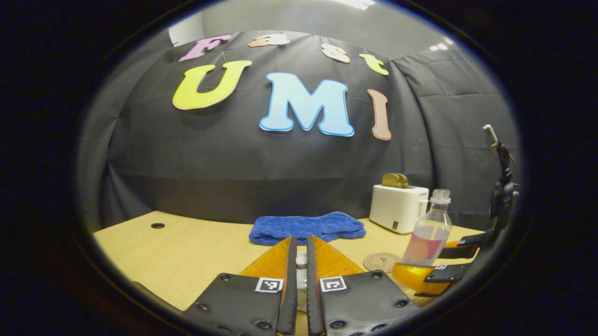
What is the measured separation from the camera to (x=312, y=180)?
1.833 ft

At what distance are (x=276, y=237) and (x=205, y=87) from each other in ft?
2.415

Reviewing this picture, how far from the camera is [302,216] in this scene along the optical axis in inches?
21.90

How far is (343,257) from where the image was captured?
0.279 ft

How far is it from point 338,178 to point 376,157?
0.231m

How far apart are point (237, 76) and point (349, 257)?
85.4cm

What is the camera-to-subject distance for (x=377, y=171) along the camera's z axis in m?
0.618

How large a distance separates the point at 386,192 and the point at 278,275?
0.532 m

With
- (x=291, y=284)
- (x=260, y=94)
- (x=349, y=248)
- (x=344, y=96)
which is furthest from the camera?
(x=344, y=96)

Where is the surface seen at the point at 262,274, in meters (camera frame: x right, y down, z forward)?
(-0.021, 0.066, 0.066)

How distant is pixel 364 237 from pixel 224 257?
41.3 centimetres

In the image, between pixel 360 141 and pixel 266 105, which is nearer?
pixel 266 105

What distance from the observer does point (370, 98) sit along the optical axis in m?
0.626

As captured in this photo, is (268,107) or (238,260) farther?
(268,107)

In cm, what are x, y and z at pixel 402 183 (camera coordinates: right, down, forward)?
(37.2, 4.3, 44.5)

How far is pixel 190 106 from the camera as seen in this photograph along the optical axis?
1.407 ft

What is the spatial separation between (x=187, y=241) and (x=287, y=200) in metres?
0.388

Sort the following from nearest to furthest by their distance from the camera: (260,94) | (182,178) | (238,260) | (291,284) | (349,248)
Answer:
(291,284)
(238,260)
(349,248)
(182,178)
(260,94)

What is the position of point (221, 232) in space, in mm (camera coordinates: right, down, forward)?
(-260, 225, 412)

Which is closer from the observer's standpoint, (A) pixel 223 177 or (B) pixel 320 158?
(A) pixel 223 177

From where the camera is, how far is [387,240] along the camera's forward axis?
0.360 meters

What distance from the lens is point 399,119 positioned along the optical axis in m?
0.661

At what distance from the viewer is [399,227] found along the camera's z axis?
38.4 centimetres
